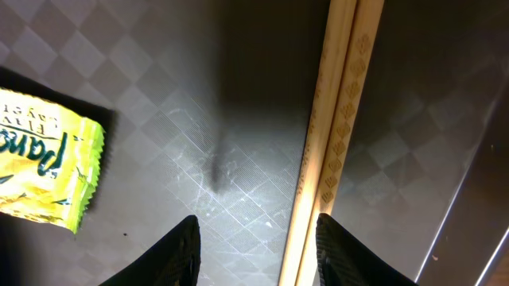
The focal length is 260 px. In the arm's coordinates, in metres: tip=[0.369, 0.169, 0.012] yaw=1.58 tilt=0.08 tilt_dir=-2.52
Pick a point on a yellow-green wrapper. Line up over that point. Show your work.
Yellow-green wrapper: at (52, 139)
Where the gripper would land: (254, 203)
Gap right in the picture ≈ -0.084 m
Gap up in the picture ≈ 0.030 m
Picture right, in the arm's axes = (cos(yaw), sin(yaw)) = (cos(1.58), sin(1.58)) = (-0.009, 1.000)
Picture up, in the arm's axes = (-sin(yaw), cos(yaw)) = (-1.000, -0.009)
Move = gap right · picture right + gap up · picture up = -0.084 · (-0.009, 1.000) + 0.030 · (-1.000, -0.009) = (-0.029, -0.084) m
Target = tip + move = (0.369, 0.169) + (-0.029, -0.084) = (0.340, 0.085) m
Distance to move = √((-0.029)² + (-0.084)²) = 0.089 m
Lined up before the move (within 0.02 m)? 0.089 ≥ 0.02, so no
